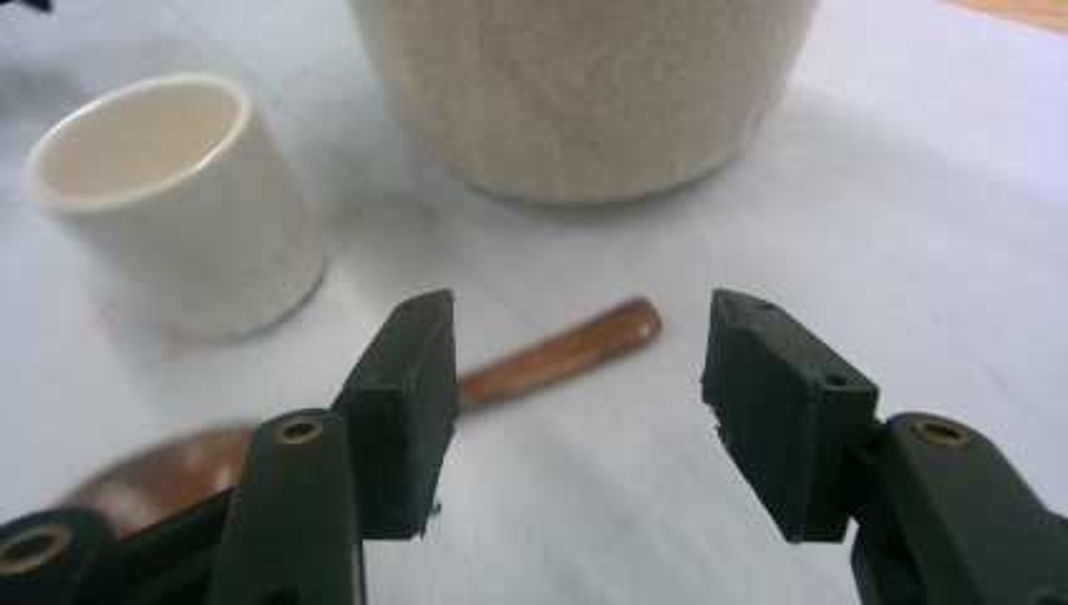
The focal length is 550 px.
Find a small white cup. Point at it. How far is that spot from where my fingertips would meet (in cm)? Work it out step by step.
Where the fingertips would meet: pixel (576, 333), depth ≈ 11.2 cm
Small white cup: pixel (197, 220), depth ≈ 15.4 cm
Forward = object depth - fingertip depth = 15.4 - 11.2 = 4.2 cm
Right of the fingertips ≈ -10.3 cm
Down from the fingertips ≈ -2.9 cm
Total distance = √(forward² + right² + down²) = √(4.2² + (-10.3)² + (-2.9)²) = 11.5 cm
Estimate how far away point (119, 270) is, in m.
0.16
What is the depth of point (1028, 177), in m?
0.21
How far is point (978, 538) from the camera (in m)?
0.05
